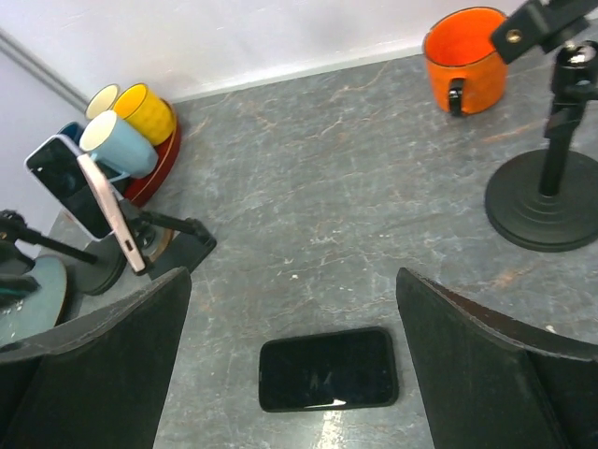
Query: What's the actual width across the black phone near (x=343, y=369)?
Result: 2.9 inches
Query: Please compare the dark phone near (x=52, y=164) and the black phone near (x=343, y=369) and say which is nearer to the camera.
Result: the black phone
